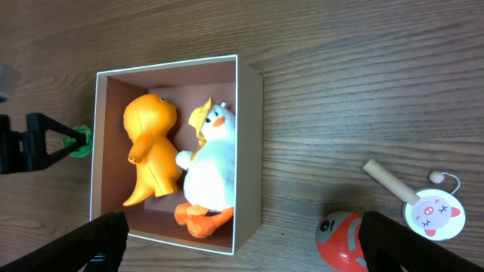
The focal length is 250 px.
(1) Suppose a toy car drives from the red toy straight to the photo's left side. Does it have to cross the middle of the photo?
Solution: yes
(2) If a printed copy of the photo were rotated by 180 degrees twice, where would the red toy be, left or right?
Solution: right
